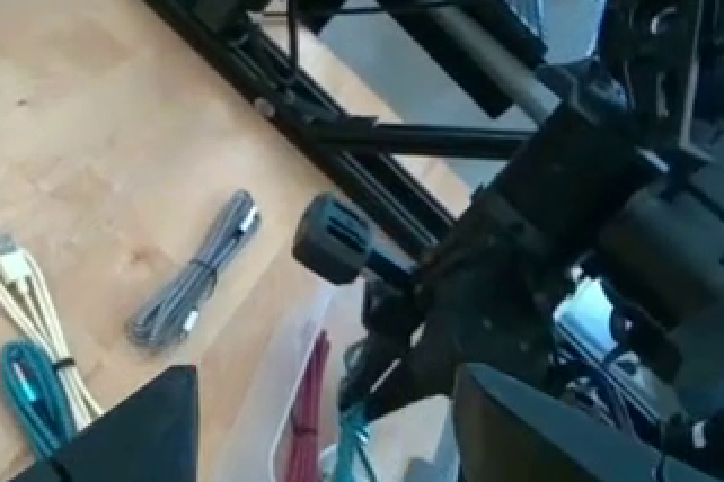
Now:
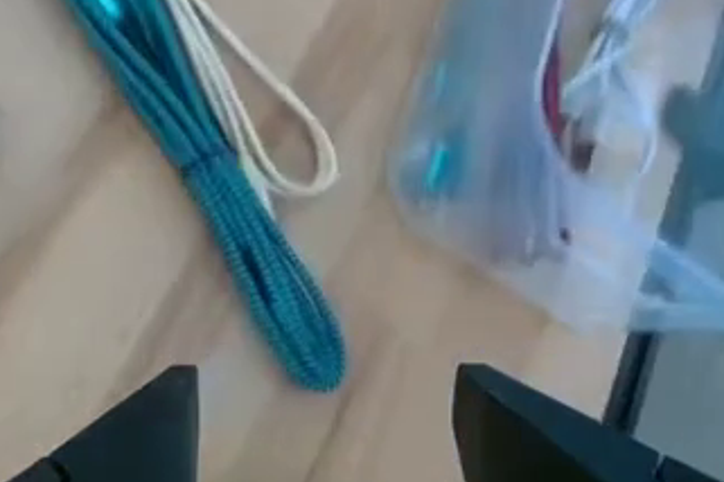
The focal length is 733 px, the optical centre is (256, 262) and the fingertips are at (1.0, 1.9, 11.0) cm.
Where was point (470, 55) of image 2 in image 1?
[256, 429]
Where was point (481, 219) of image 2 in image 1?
out of view
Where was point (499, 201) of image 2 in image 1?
out of view
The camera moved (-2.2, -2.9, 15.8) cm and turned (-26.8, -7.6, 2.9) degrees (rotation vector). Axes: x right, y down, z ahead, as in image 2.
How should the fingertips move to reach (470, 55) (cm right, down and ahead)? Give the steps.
Same point in image 1: (256, 429)
Lens distortion: small
With the camera's turn undone = (256, 429) rotated by (26.8, 7.6, -2.9) degrees = (356, 76)
Shift in x = 356 - 470 = -114 px
Pixels from centre = 356 - 256 = 100 px
Depth = (focal length * move right - pixels from centre * move ahead) / shift = (733 * (-2.2) - 100 * 15.8) / (-114) = (-1612.6 - 1580) / (-114) = -3192.6 / (-114) = 28.0 cm
Right of the camera = (x - centre x) * depth / focal length = (470 - 256) * 28.0 / 733 = 8.2 cm
Down from the camera = (y - centre y) * depth / focal length = (55 - 262) * 28.0 / 733 = -7.9 cm
Offset = (right, down, depth) - fingertips = (8.2, -7.9, 28.0) - (1.0, 1.9, 11.0) = (7.2, -9.8, 17.0) cm
Would the fingertips close on that exact spot? no
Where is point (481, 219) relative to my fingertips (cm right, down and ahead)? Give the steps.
Same point in image 1: out of view, so can't triangulate
Estimated depth: about 26.4 cm
Right of the camera = (x - centre x) * depth / focal length = (481 - 256) * 26.4 / 733 = 8.1 cm
Down from the camera = (y - centre y) * depth / focal length = (219 - 262) * 26.4 / 733 = -1.5 cm
Offset = (right, down, depth) - fingertips = (8.1, -1.5, 26.4) - (1.0, 1.9, 11.0) = (7.1, -3.4, 15.4) cm
Would the fingertips close on that exact spot? no
